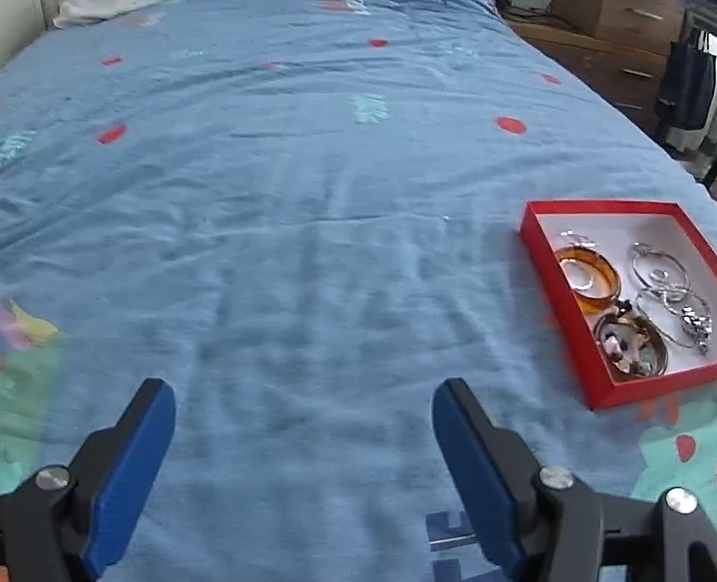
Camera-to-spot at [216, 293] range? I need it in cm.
Somewhere near 36 centimeters.
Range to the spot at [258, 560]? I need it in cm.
23 centimeters.
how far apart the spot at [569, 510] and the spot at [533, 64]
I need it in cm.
That's roughly 101 centimeters.
